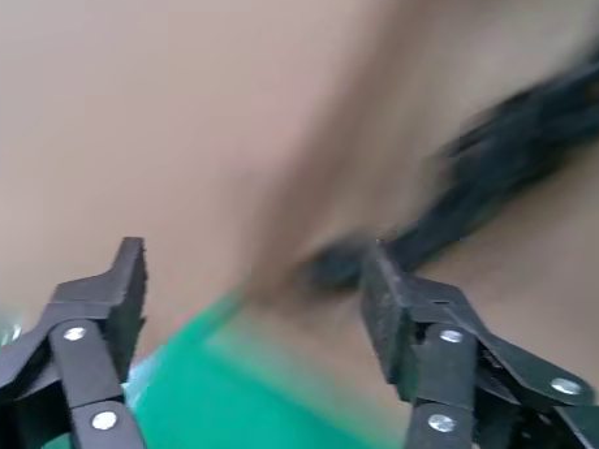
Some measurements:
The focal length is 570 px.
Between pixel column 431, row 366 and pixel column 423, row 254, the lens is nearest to pixel column 431, row 366.
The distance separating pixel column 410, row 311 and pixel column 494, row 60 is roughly 17.1 cm.
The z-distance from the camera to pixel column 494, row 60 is 25.7 cm.
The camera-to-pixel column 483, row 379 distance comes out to 10.9 cm.
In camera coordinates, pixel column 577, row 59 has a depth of 24.8 cm.
